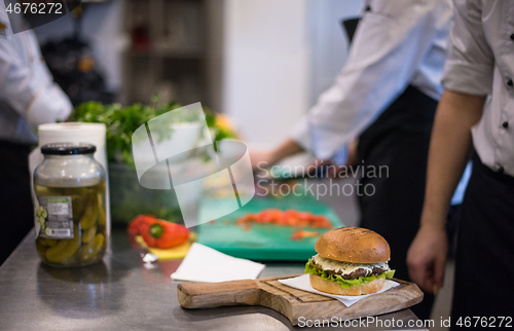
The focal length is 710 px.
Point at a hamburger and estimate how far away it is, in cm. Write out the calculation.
Position in the image: (350, 262)
Edges: (305, 268), (390, 256)
Size in the image = √((390 - 305)² + (268 - 256)²) = 86 px
Actual size ≈ 12.2 cm
Depth = focal length · actual size / size in the image = 710 · 12.2 / 86 = 100.7 cm
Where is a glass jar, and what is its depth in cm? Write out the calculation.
Position in the image: (70, 206)
Edges: (68, 143), (71, 265)
Size in the image = √((71 - 68)² + (265 - 143)²) = 122 px
Actual size ≈ 20.1 cm
Depth = focal length · actual size / size in the image = 710 · 20.1 / 122 = 117.0 cm
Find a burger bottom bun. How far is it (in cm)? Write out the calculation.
Position in the image: (342, 291)
Edges: (310, 284), (380, 288)
Size in the image = √((380 - 310)² + (288 - 284)²) = 70 px
Actual size ≈ 10.0 cm
Depth = focal length · actual size / size in the image = 710 · 10.0 / 70 = 101.4 cm
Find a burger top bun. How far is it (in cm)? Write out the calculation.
Position in the image: (354, 246)
Edges: (316, 243), (390, 250)
Size in the image = √((390 - 316)² + (250 - 243)²) = 74 px
Actual size ≈ 10.7 cm
Depth = focal length · actual size / size in the image = 710 · 10.7 / 74 = 102.7 cm
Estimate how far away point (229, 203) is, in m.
1.421
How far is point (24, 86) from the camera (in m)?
1.383
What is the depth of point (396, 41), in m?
1.555
